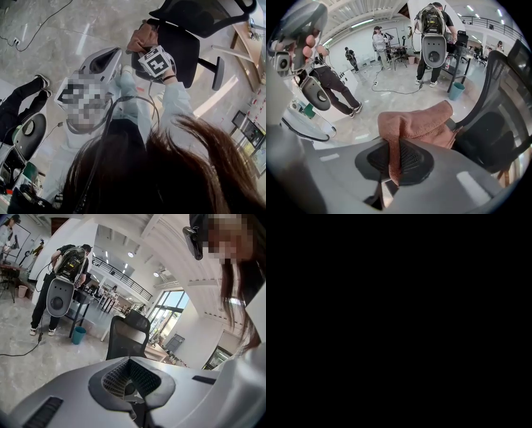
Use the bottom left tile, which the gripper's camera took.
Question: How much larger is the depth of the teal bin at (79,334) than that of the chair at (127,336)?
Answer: The teal bin at (79,334) sits 1.1 feet further back.

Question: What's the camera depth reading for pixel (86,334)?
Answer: Its depth is about 5.1 feet.

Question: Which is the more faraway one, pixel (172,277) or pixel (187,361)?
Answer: Pixel (172,277) sits farther back.

